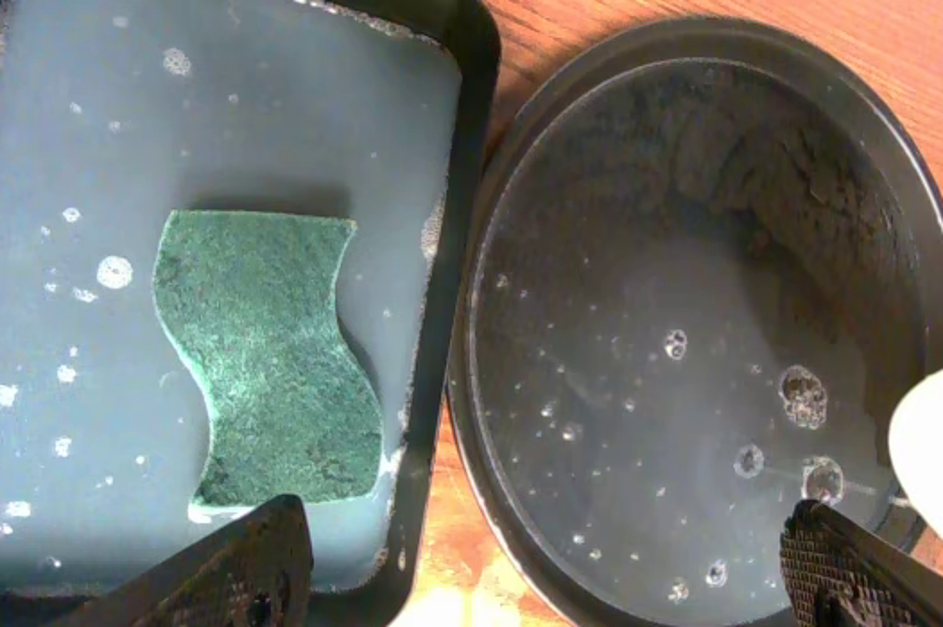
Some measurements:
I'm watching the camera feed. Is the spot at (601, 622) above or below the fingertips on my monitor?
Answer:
Below
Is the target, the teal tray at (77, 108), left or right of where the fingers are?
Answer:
Left
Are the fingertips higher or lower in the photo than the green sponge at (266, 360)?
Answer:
Lower
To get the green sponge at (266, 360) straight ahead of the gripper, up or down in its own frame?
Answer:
Down
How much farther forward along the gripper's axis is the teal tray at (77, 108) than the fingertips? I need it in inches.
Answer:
6.4 inches
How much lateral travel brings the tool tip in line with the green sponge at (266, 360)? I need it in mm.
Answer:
Left 117 millimetres
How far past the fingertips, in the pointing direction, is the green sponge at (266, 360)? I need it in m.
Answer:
0.140 metres
